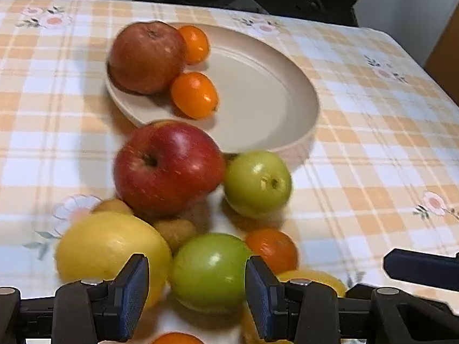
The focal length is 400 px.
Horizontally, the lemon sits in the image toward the left.
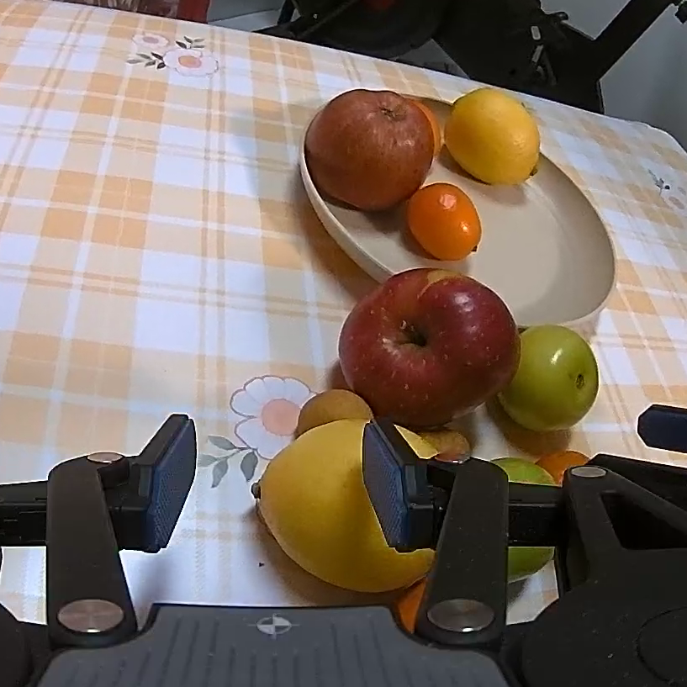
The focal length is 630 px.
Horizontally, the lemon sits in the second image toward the right.
